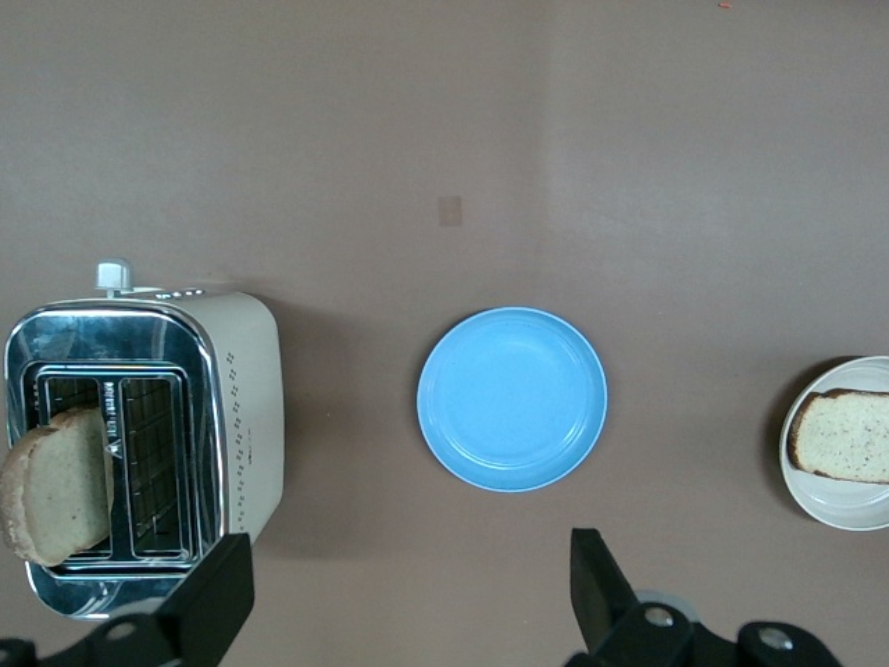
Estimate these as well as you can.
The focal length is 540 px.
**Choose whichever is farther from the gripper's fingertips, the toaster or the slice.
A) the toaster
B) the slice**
B)

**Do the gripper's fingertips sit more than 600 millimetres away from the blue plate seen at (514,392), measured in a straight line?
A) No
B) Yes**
A)

